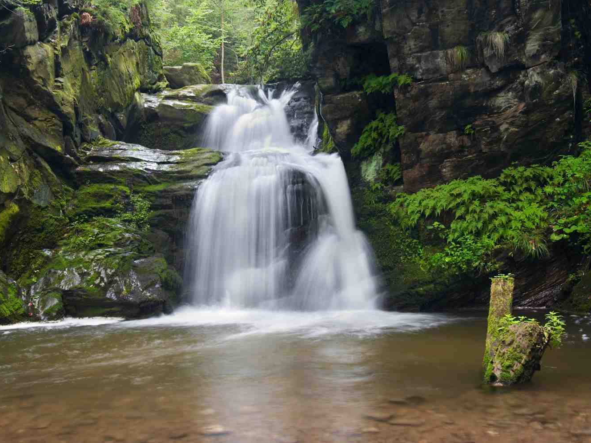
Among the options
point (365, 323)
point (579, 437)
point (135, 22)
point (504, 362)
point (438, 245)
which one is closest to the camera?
point (579, 437)

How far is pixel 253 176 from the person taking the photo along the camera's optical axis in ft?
41.5

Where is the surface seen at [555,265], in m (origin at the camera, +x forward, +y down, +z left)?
(9.56, 0.88, -5.18)

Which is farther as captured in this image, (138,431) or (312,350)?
(312,350)

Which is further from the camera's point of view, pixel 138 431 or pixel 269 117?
pixel 269 117

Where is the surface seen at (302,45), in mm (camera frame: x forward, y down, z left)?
(14562, -5354, -203)

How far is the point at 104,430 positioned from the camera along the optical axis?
3604 millimetres

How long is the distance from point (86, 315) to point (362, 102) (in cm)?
810

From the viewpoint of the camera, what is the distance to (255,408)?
13.7 feet

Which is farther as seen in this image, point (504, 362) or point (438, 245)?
point (438, 245)

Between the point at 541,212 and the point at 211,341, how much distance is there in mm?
6884

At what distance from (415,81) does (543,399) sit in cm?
864

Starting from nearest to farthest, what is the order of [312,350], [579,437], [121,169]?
[579,437] → [312,350] → [121,169]

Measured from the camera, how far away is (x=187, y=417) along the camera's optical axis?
3929 millimetres

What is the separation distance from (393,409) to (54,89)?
11464 millimetres

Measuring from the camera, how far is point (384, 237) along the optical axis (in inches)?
446

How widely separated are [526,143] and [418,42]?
10.9ft

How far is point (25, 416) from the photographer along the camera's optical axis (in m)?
4.00

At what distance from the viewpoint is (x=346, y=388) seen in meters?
4.67

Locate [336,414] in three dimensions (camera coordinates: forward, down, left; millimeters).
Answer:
(3902, 1569, -336)

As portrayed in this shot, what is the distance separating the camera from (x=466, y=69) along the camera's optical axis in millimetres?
10823

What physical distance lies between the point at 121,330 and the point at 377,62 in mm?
8780

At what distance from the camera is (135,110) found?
16.3 metres
